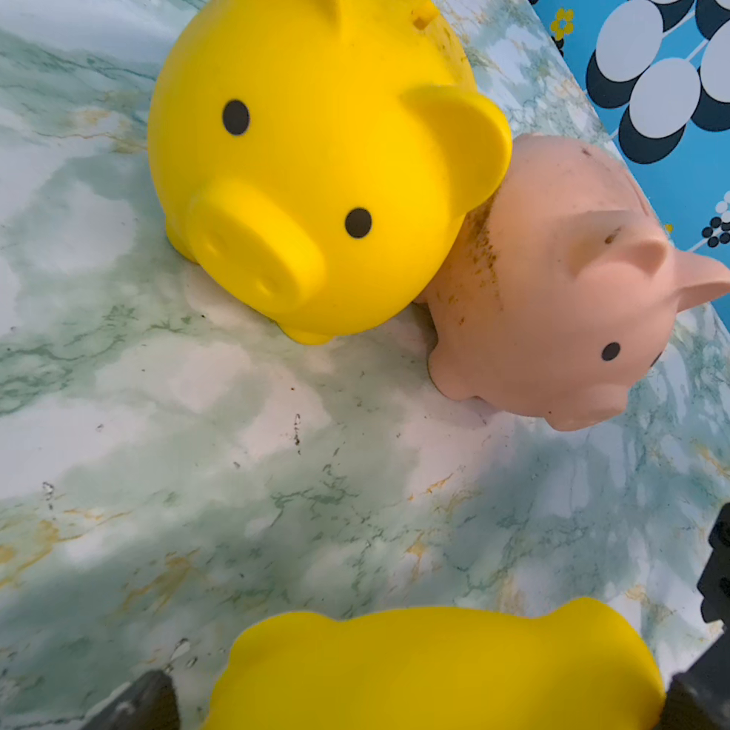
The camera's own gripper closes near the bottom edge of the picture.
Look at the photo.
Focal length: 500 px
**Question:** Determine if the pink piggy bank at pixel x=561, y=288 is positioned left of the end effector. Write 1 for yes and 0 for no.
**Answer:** 0

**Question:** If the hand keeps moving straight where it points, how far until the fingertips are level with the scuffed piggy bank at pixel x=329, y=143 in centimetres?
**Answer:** 7.7 cm.

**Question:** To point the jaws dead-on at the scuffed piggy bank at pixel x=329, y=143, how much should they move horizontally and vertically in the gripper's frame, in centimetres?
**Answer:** 2.0 cm left, 8.9 cm up.

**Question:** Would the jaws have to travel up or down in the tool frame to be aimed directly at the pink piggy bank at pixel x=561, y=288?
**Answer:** Up.

